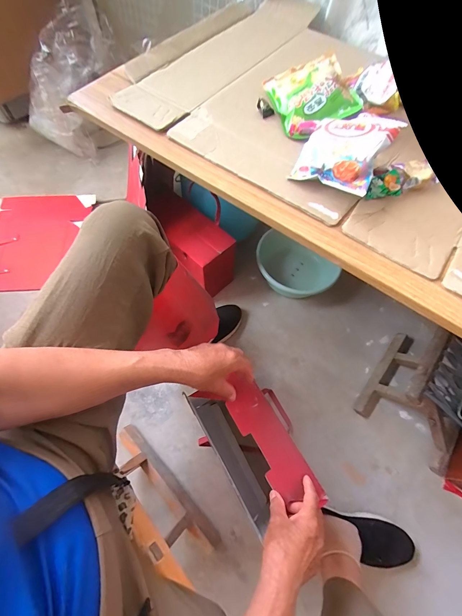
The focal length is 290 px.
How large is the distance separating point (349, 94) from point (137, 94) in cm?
37.5

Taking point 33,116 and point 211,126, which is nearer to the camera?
point 211,126

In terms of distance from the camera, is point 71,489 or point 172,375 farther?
point 172,375

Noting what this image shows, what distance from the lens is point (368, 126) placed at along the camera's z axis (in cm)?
38.8

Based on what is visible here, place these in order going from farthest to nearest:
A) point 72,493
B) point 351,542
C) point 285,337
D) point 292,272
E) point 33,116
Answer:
point 33,116
point 292,272
point 285,337
point 351,542
point 72,493

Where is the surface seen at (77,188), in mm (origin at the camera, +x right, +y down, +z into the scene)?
(-616, -479, 1157)

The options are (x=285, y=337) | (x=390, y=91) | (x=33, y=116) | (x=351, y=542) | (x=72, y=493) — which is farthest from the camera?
(x=33, y=116)

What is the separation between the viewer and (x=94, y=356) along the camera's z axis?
34.9 centimetres

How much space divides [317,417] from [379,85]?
69.5cm

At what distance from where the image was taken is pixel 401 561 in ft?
1.93

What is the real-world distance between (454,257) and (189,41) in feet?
2.20

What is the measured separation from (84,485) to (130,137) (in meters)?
0.51

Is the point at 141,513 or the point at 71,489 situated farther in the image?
the point at 141,513

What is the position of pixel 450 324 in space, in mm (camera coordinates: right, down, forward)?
(265, 20, 348)

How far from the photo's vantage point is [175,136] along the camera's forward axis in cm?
48.4

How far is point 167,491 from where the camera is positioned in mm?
643

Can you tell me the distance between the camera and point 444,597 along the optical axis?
59.1 centimetres

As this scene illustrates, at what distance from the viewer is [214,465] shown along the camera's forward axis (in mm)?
677

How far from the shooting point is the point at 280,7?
69.9 centimetres

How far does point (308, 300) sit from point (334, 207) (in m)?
0.50

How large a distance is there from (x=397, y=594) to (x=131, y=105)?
1.10 meters

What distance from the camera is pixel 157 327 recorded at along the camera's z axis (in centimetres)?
55.0

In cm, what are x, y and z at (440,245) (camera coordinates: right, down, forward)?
(28.3, -8.5, 39.1)
